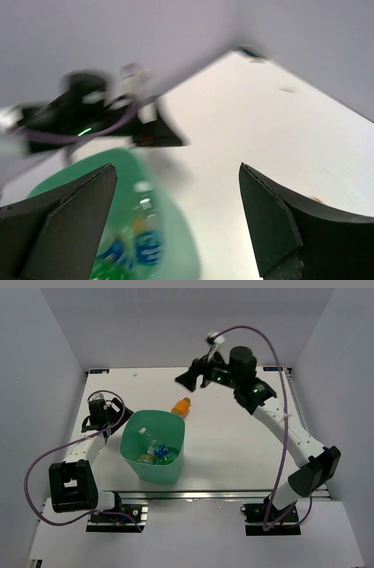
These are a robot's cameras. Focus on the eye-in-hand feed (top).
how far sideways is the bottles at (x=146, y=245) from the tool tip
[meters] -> 0.069 m left
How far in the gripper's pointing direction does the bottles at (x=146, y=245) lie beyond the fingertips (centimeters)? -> 3.6 cm
